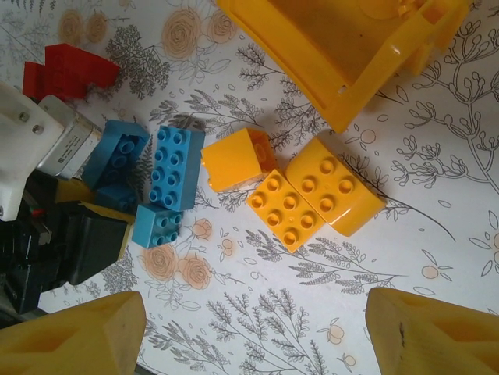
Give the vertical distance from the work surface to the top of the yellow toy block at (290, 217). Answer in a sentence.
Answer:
Its top is 0.024 metres up.
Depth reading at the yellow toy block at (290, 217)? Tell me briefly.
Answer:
0.197 metres or so.
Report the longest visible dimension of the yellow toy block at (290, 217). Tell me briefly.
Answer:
0.046 metres.
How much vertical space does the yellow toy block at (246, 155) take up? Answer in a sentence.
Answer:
It stands 0.032 metres high.
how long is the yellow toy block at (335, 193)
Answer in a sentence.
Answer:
It measures roughly 0.060 metres.
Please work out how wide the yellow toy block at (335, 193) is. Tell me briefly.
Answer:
About 0.031 metres, judging by the image.
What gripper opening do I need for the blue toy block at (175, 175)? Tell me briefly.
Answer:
About 0.036 metres.
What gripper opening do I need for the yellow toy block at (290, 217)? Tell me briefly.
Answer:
About 0.028 metres, judging by the image.
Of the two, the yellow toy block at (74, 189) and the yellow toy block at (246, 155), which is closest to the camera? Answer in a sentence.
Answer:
Pretty sure it's the yellow toy block at (246, 155).
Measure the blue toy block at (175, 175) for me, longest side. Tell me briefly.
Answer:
Roughly 0.062 metres.
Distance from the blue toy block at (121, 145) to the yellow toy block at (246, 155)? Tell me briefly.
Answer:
About 0.123 metres.
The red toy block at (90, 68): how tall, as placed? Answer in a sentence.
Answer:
It stands 0.031 metres high.
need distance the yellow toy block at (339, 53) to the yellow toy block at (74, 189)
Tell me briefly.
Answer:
Estimated: 0.230 metres.
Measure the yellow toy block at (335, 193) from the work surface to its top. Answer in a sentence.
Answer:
It stands 0.023 metres high.
